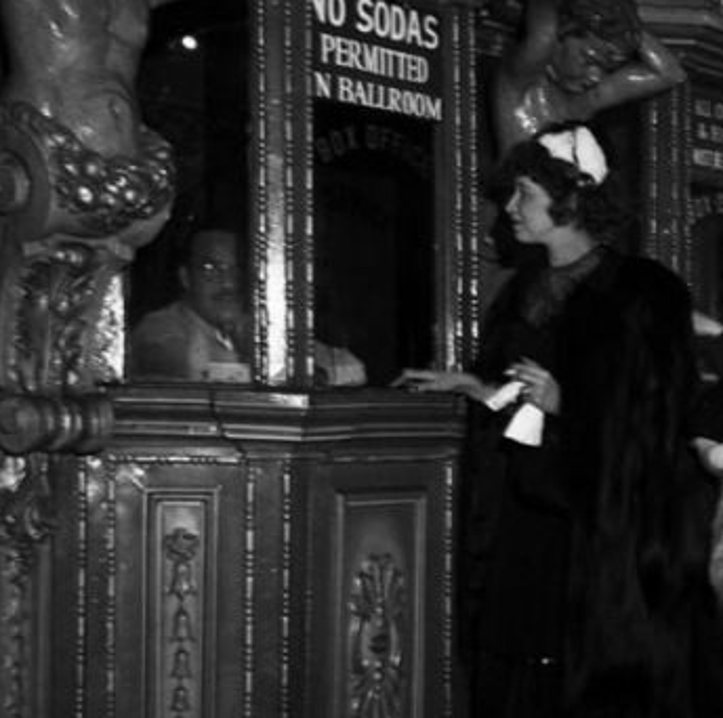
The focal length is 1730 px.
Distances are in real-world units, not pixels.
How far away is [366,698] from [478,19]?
211cm

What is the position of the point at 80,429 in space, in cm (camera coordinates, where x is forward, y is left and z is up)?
(407, 65, -16)

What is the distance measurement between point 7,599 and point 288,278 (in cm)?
104

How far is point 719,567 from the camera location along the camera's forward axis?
3.95 metres

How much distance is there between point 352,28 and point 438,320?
834mm

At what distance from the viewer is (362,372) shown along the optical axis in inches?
183

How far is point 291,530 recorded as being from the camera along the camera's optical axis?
4.32m

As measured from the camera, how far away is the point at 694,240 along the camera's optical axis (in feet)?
19.8

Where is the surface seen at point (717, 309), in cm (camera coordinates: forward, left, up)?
(616, -128, 18)

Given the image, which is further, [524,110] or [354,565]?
[524,110]

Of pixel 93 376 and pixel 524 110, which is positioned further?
pixel 524 110

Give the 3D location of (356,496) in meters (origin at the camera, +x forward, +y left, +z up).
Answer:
(4.49, 0.01, -0.36)

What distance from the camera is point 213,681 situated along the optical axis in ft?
14.2

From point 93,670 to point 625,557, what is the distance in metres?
1.33

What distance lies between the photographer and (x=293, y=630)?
4337mm

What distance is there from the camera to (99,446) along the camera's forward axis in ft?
13.6

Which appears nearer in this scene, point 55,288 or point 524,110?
point 55,288

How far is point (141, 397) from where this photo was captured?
4300mm

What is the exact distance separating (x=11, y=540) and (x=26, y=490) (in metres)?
0.12

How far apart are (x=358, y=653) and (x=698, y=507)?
3.16 ft

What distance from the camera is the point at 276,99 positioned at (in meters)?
4.38
